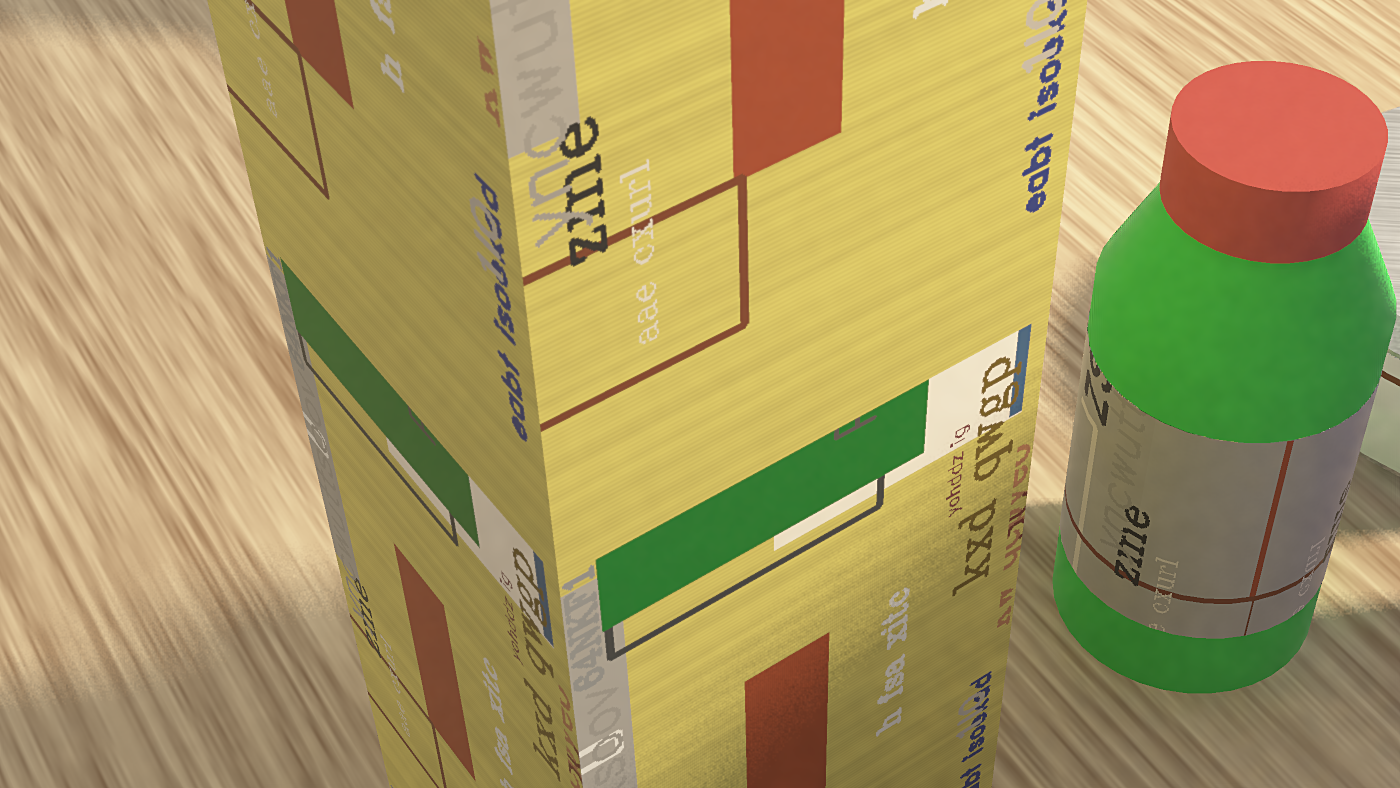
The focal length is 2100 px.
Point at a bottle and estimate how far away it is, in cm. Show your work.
Pixel: (1227, 383)
Edges: (1085, 338), (1369, 413)
Size in pixels = √((1369 - 1085)² + (413 - 338)²) = 294 px
Actual size ≈ 4.4 cm
Distance = focal length · actual size / size in pixels = 2100 · 4.4 / 294 = 31.4 cm
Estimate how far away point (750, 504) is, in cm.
22.7
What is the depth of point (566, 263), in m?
0.187
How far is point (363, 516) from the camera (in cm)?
27.2
